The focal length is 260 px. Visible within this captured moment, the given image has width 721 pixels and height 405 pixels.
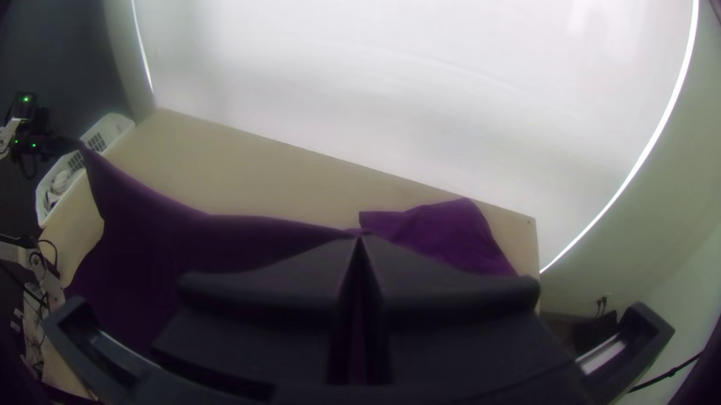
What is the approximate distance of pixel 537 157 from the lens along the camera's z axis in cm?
51.7

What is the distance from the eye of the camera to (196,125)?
64.6cm

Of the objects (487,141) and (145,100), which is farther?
(145,100)

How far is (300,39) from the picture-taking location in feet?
1.796

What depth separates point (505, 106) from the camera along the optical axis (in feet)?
1.576

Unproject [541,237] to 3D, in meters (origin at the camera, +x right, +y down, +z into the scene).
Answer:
(0.584, 0.212, 0.666)

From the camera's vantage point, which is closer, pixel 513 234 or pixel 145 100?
pixel 513 234

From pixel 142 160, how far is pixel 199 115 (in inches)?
16.38

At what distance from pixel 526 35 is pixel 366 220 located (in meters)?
0.455

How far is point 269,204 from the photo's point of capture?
0.468 m

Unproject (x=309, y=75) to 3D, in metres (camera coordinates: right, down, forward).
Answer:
(-0.133, -0.246, 0.616)

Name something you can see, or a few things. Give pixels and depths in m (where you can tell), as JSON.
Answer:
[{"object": "purple t-shirt", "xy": [150, 247]}, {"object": "wooden table", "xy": [263, 176], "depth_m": 0.519}, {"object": "white screen", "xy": [414, 83], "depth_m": 0.532}, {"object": "white basket", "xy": [114, 121]}]

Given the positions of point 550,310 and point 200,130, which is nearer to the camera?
point 200,130

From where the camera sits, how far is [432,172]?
0.675 m

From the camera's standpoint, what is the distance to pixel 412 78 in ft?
1.725

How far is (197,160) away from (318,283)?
0.632 m

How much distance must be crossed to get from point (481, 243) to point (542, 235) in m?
0.491

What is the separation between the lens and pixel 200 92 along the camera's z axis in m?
0.808
